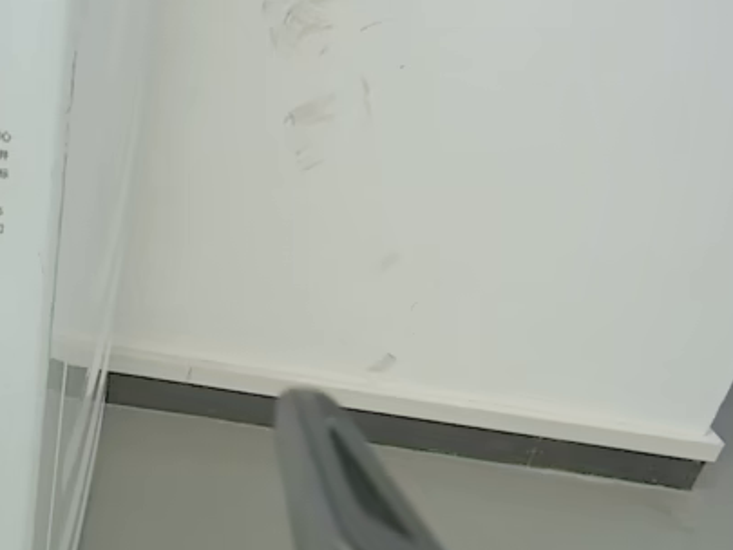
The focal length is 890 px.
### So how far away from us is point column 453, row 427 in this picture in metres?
1.074 m

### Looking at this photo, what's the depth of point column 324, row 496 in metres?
0.094 m

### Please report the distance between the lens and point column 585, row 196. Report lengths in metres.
0.983 m

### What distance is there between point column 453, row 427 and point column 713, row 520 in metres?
0.301 m

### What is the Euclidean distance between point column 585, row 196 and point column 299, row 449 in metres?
0.910 m

